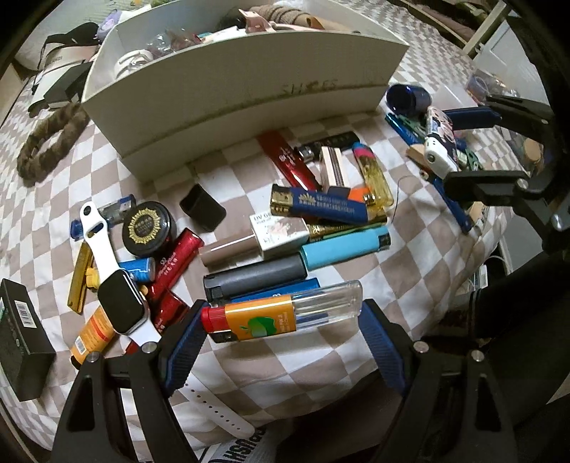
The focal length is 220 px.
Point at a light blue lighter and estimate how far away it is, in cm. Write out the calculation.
Location: (343, 247)
Endpoints: (342, 235), (349, 260)
Span in the image = √((349 − 342)² + (260 − 235)²) = 26 px
Physical span ≈ 2.0 cm
Depth = focal length × physical span / span in the image = 220 × 2.0 / 26 = 16.9 cm
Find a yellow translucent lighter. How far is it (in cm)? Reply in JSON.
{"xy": [372, 175], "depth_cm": 18.0}
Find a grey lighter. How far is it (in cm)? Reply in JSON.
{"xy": [255, 278], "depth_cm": 14.8}
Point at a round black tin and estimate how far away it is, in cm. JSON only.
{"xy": [148, 228], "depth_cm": 13.9}
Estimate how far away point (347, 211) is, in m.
0.164
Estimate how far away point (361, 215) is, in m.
0.166
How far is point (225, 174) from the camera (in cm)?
18.1
